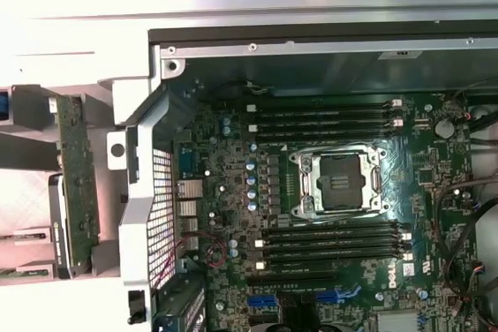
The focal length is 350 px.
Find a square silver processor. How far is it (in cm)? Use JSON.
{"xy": [340, 176], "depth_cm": 36.0}
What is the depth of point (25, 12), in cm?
38.1
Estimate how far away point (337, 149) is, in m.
0.361
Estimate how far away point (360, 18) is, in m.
0.384
